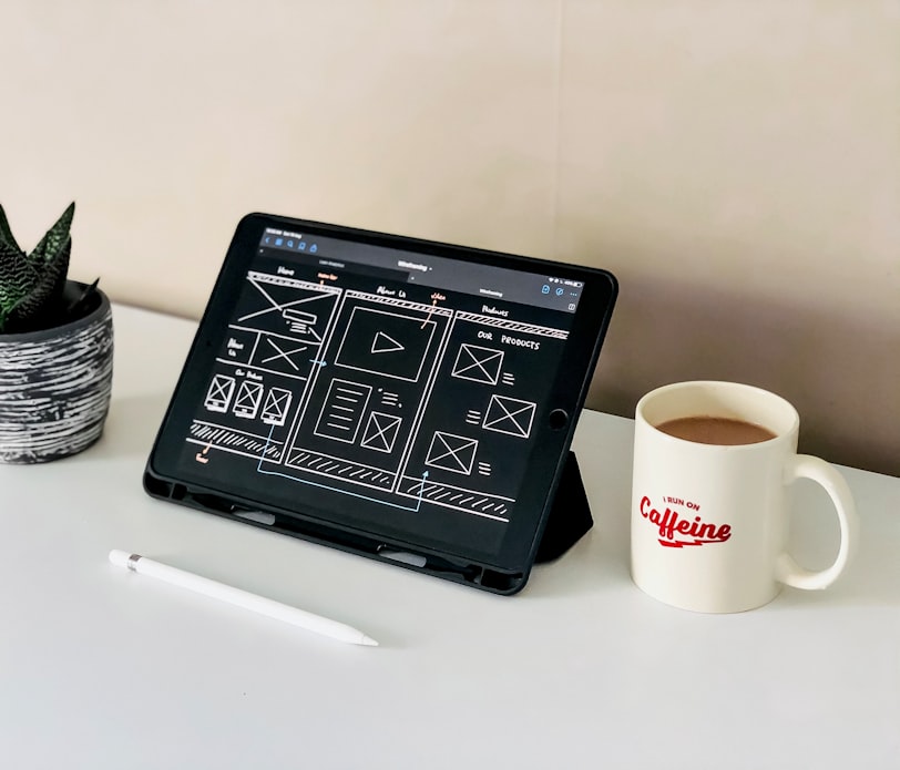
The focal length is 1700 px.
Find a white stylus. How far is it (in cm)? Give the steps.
Location: (241, 597)
Edges: (110, 553), (376, 644)
Span in pixels = sqrt((376 - 110)^2 + (644 - 553)^2) = 281 px
True span ≈ 14.9 cm
Distance from the camera = focal length * true span / span in pixels = 1700 * 14.9 / 281 = 90.1 cm
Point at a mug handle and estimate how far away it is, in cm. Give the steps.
Location: (844, 519)
Edges: (816, 588), (824, 460)
Span in pixels = sqrt((824 - 816)^2 + (588 - 460)^2) = 128 px
True span ≈ 6.4 cm
Distance from the camera = focal length * true span / span in pixels = 1700 * 6.4 / 128 = 85.0 cm
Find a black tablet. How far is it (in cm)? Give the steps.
Location: (384, 397)
Edges: (174, 393), (583, 400)
Span in pixels = sqrt((583 - 174)^2 + (400 - 393)^2) = 409 px
True span ≈ 23.3 cm
Distance from the camera = focal length * true span / span in pixels = 1700 * 23.3 / 409 = 96.8 cm
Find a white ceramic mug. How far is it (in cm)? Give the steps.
Location: (723, 501)
Edges: (698, 381), (743, 609)
Span in pixels = sqrt((743 - 698)^2 + (609 - 381)^2) = 232 px
True span ≈ 11.8 cm
Distance from the camera = focal length * true span / span in pixels = 1700 * 11.8 / 232 = 86.5 cm
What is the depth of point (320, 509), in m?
0.955
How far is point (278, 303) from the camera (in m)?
1.012
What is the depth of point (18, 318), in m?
1.016
